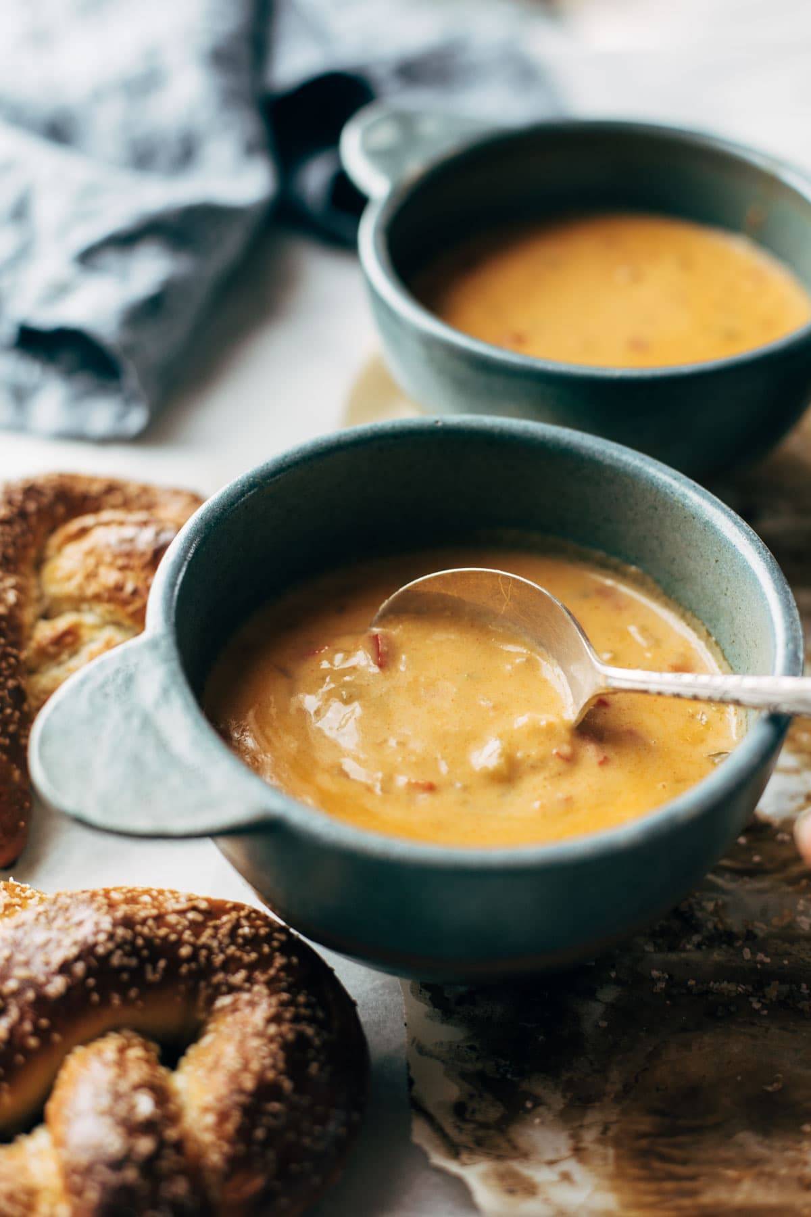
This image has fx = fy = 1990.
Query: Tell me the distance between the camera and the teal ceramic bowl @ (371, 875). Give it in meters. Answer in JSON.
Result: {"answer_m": 0.385}
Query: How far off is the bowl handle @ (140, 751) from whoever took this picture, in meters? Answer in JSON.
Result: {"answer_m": 0.393}
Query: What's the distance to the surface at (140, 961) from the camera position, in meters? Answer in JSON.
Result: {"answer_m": 0.422}
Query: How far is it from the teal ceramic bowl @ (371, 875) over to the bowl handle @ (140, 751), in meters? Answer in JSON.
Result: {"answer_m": 0.052}
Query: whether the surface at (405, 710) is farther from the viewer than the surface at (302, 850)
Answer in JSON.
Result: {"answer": true}
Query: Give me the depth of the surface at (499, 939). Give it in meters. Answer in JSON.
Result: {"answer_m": 0.395}
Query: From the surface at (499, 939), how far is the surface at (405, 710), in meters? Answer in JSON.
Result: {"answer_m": 0.071}
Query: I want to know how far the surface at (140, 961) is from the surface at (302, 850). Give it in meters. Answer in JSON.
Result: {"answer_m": 0.057}
